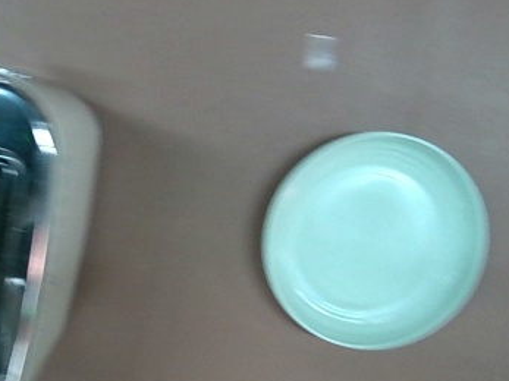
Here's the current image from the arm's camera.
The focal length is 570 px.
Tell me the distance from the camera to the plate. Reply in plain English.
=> Estimated at 52.1 centimetres.
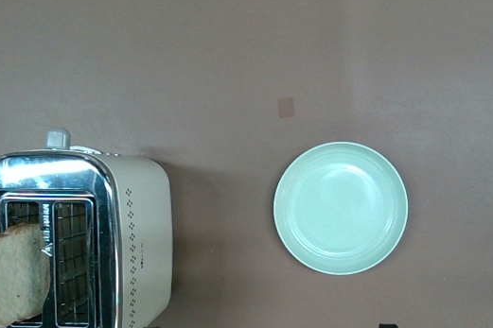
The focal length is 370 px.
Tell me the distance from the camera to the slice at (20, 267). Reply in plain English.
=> Estimated at 38.8 centimetres.
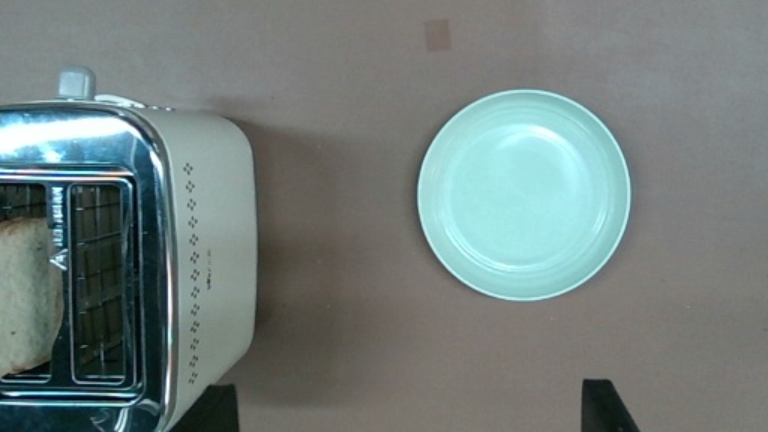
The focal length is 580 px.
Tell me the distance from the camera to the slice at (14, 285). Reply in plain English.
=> Estimated at 38.6 centimetres.
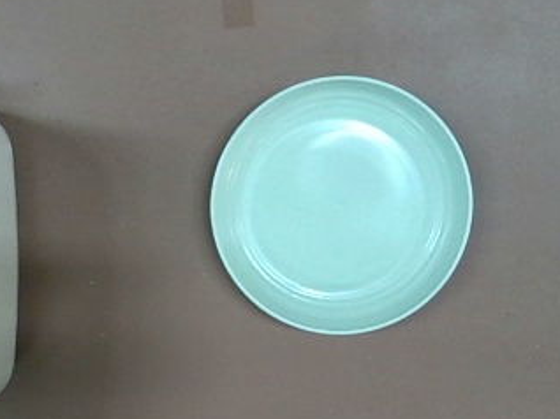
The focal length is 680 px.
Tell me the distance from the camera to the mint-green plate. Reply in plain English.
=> Estimated at 53.5 centimetres.
